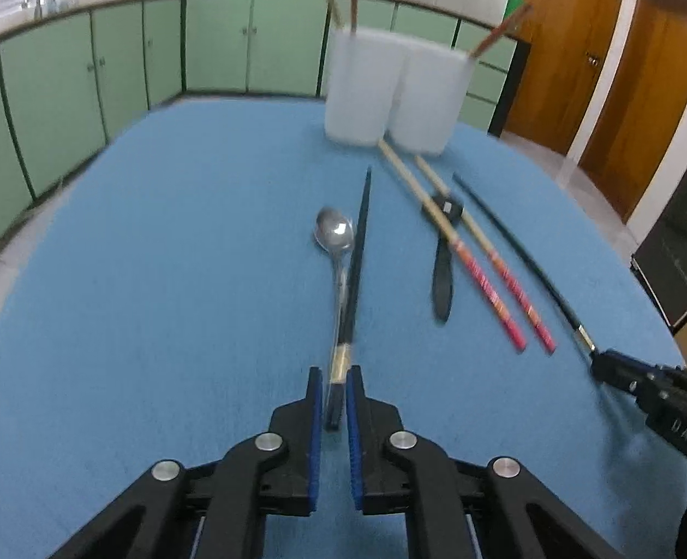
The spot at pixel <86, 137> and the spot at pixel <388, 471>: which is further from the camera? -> The spot at pixel <86, 137> is the farther one.
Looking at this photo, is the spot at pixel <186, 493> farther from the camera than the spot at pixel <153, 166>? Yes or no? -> No
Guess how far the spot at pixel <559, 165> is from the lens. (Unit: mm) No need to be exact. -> 2101 mm from the camera.
